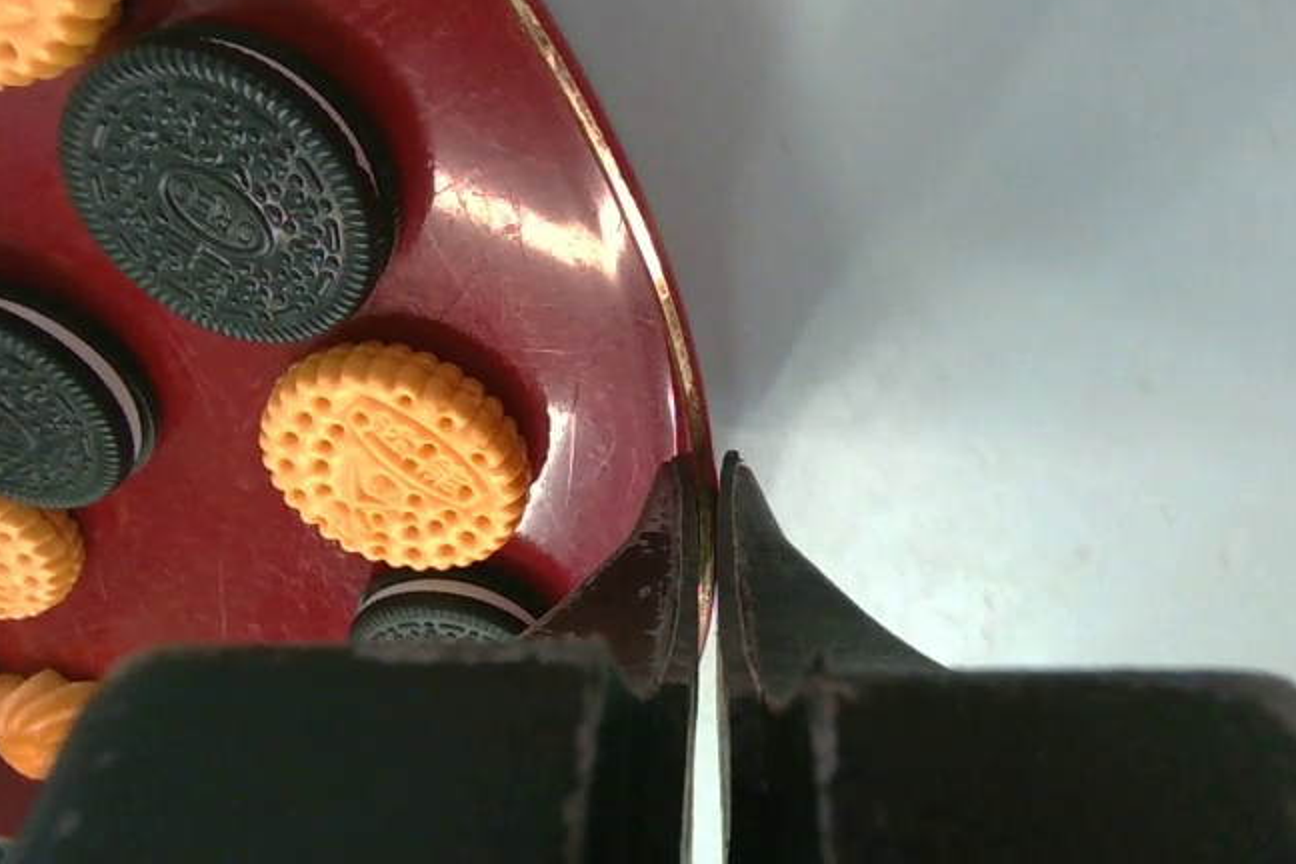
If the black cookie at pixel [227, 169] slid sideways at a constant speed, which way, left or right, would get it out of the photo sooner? left
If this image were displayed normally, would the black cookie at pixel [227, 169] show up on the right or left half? left
